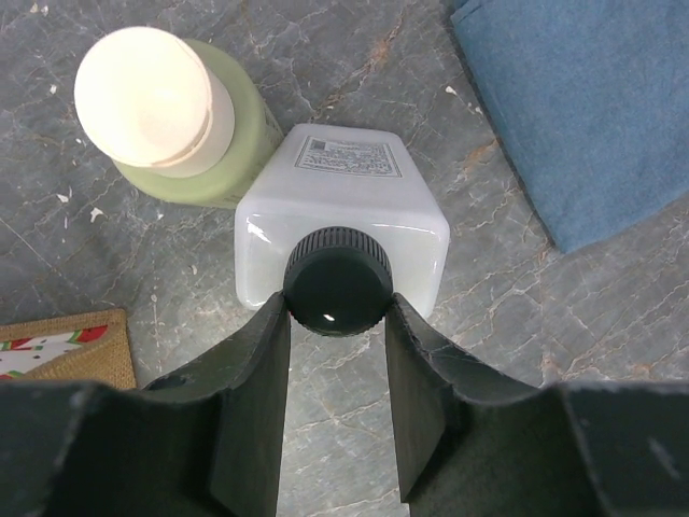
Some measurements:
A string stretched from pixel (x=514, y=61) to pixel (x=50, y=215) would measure 0.334 metres.
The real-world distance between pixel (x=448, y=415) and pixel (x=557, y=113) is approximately 0.268 metres.
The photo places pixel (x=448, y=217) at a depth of 0.305 metres.
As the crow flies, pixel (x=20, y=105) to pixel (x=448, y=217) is 0.311 metres.
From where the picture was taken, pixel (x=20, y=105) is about 0.291 metres away.
